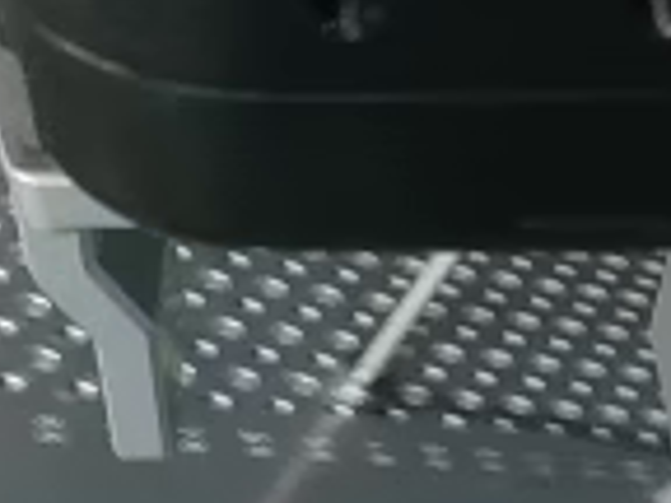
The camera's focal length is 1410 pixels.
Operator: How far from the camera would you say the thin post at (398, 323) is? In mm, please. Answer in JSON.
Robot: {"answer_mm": 403}
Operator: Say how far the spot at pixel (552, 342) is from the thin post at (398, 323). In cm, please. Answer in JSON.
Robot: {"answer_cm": 10.3}
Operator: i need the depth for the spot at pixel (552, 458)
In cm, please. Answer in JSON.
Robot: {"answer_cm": 44.2}
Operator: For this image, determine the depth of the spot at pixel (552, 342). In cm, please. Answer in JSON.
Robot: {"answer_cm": 48.9}
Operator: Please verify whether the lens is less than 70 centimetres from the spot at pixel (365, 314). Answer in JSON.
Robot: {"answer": true}
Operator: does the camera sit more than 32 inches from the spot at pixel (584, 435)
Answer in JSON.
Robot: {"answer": false}
